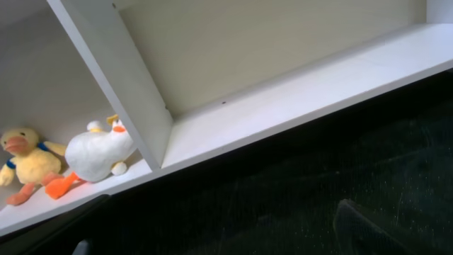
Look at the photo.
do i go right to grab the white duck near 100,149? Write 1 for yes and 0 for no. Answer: 0
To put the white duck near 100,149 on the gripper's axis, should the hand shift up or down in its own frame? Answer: down
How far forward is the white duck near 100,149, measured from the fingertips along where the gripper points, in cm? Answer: 20.9 cm
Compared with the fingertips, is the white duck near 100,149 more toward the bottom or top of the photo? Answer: top
